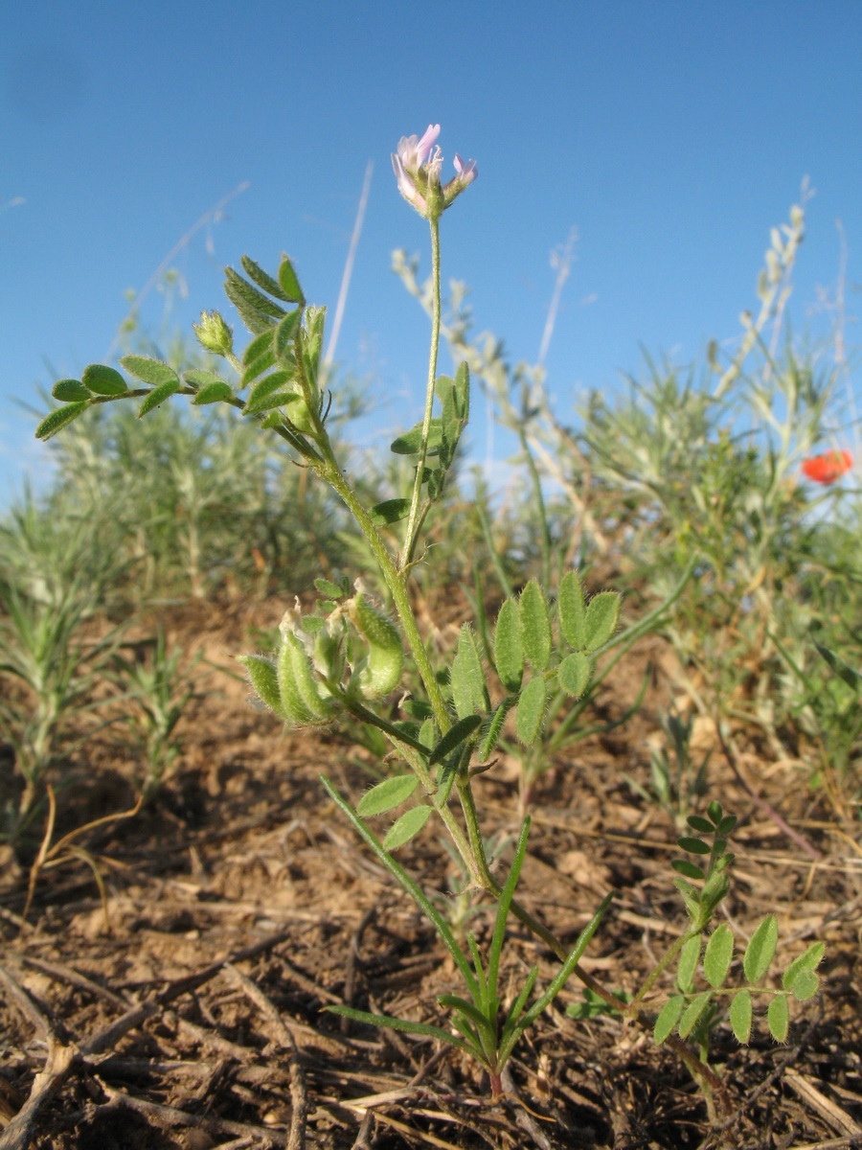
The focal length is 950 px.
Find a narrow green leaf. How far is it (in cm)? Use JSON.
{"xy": [400, 1024], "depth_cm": 12.1}
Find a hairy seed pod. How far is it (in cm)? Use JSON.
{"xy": [378, 649], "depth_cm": 10.4}
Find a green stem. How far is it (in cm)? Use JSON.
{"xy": [429, 395], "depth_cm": 11.3}
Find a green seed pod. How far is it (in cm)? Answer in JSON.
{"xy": [300, 685], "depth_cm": 9.9}
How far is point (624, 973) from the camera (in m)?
0.161
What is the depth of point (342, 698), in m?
0.101
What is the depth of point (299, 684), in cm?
9.9
